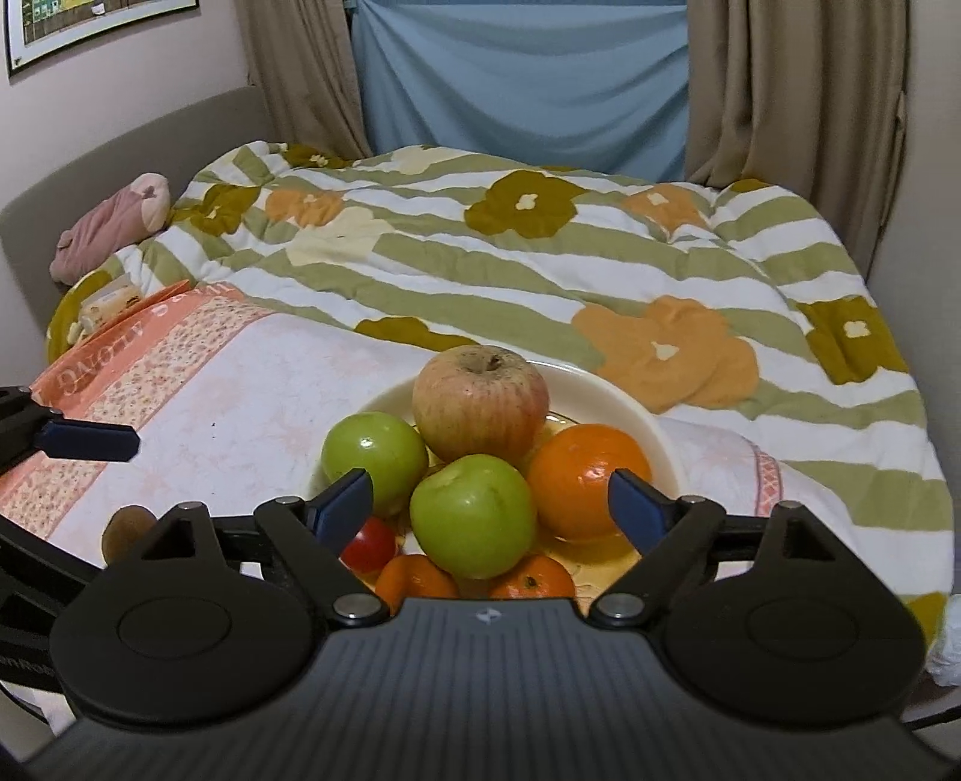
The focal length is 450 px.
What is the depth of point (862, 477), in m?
0.37
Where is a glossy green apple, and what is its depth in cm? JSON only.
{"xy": [473, 515], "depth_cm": 16.8}
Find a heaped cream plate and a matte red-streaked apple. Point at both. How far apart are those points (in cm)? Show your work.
Heaped cream plate: at (652, 436), depth ≈ 23.2 cm
Matte red-streaked apple: at (481, 402), depth ≈ 21.7 cm
Difference across the image ≈ 9.6 cm
Depth difference = 23.2 − 21.7 = 1.5 cm
Total distance = √(difference across the image² + depth difference²) = √(9.6² + 1.5²) = 9.7 cm
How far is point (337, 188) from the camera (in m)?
1.12
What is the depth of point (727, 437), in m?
0.27
